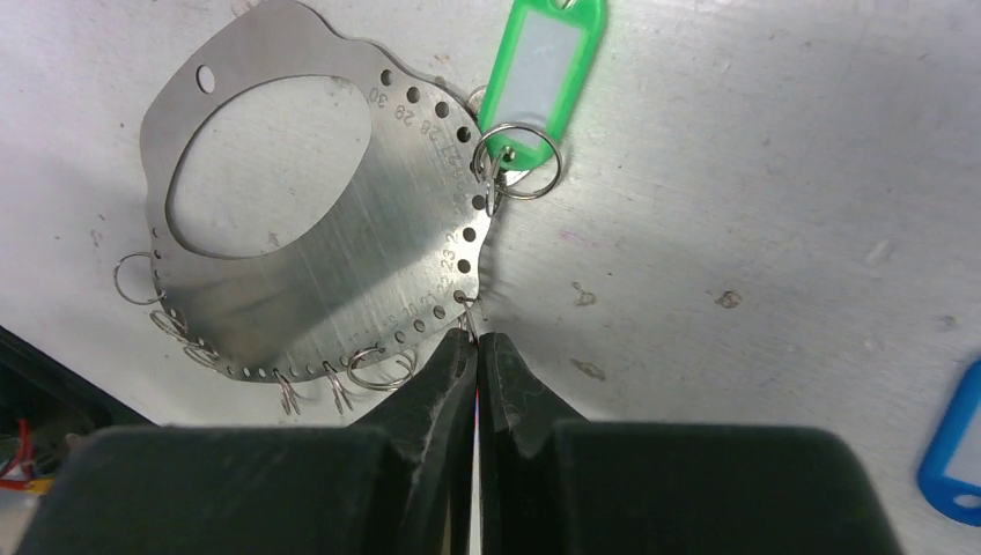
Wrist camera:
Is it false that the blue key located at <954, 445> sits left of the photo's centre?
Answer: yes
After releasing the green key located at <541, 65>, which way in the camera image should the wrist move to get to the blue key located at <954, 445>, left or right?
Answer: right
